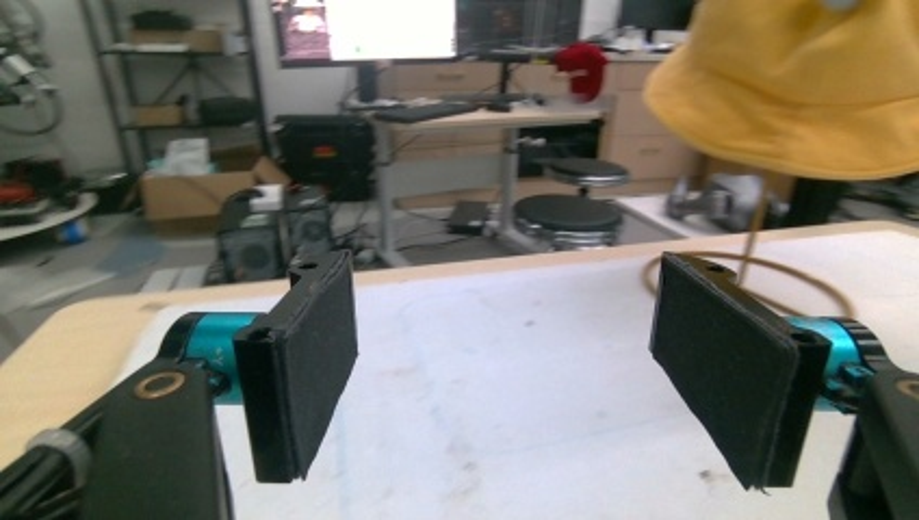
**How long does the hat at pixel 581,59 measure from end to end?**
0.18 m

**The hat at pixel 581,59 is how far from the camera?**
1.61 m

